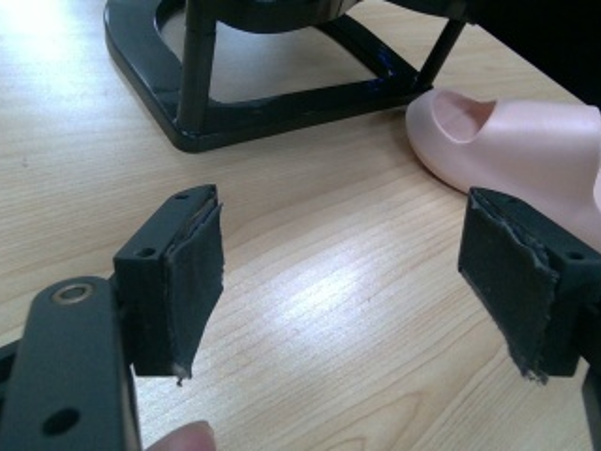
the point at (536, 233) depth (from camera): 0.082 meters
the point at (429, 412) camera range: 0.195 meters
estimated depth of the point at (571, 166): 0.281 meters
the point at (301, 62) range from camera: 0.377 meters
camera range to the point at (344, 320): 0.215 meters
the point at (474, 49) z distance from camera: 0.536 meters
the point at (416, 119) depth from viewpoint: 0.314 meters
